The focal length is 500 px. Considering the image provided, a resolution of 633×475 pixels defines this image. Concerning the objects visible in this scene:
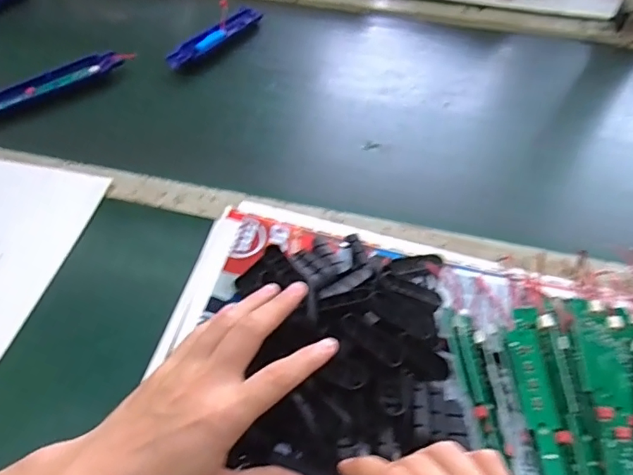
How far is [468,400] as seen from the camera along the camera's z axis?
351 mm

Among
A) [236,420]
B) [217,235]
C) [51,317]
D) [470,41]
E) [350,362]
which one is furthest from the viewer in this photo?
[470,41]

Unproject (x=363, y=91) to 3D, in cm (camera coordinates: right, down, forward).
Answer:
(5.7, -18.1, 61.8)

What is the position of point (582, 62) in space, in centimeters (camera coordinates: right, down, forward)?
(38.3, -25.4, 74.3)

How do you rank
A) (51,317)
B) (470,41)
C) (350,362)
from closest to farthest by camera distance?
1. (350,362)
2. (51,317)
3. (470,41)

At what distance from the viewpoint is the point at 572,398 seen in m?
0.338

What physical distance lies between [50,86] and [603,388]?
620 millimetres

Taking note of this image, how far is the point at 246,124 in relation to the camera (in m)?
0.637

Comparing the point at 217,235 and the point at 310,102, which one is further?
the point at 310,102

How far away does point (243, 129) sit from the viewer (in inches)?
25.13

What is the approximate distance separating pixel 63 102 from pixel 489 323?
0.528m

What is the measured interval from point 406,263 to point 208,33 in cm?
44.1

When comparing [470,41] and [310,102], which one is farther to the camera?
[470,41]

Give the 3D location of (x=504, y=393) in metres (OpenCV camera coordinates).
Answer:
(0.127, 0.106, 0.353)

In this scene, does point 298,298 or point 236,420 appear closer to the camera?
point 236,420

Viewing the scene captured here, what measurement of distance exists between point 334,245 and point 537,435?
0.200 meters

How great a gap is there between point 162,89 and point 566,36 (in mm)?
576

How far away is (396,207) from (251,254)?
0.298m

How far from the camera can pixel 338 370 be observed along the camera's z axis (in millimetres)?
329

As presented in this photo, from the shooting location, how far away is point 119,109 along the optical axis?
606 millimetres

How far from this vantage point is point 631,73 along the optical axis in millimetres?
729

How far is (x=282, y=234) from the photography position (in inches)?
17.09

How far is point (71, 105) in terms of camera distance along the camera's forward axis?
1.919 feet
